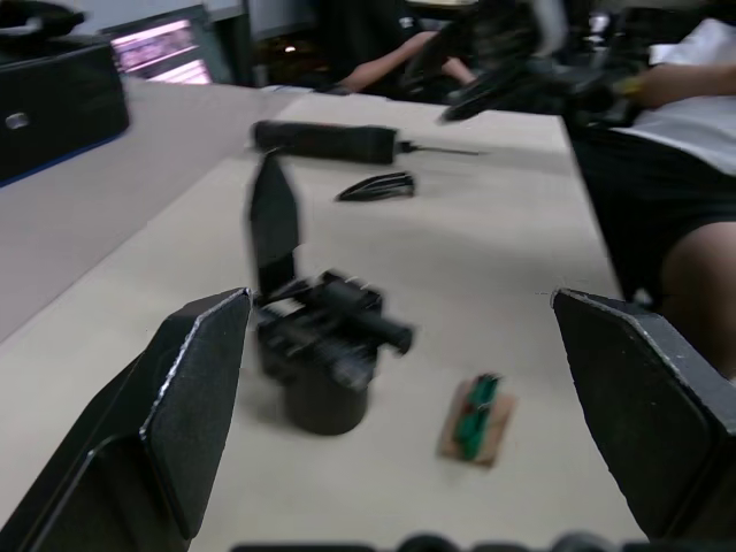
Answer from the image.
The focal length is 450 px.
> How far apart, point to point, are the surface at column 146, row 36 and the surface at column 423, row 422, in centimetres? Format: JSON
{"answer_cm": 100.8}
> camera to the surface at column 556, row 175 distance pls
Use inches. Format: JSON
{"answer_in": 20.9}
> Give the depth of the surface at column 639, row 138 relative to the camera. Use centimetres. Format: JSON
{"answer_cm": 91.6}
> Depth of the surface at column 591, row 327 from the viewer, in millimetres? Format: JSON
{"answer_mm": 87}
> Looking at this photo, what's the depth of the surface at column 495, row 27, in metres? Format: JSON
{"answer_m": 0.299}
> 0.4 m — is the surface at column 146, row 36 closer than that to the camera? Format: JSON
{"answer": false}
